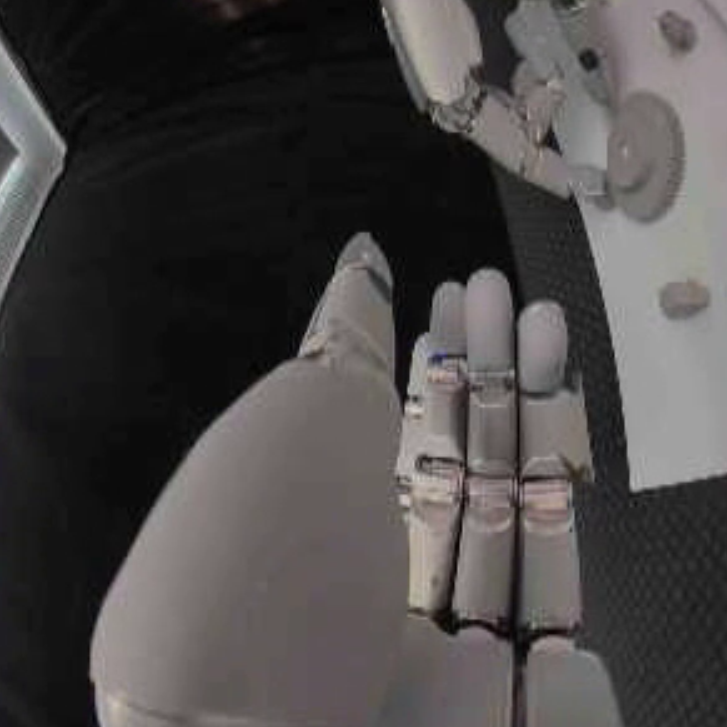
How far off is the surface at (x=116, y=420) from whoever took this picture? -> 0.681 metres
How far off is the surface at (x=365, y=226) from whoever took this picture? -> 0.800 metres
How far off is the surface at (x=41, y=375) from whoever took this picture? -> 0.738 metres
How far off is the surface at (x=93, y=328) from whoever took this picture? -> 0.786 metres
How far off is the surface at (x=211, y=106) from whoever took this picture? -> 1.083 metres
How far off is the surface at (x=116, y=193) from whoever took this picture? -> 0.994 metres
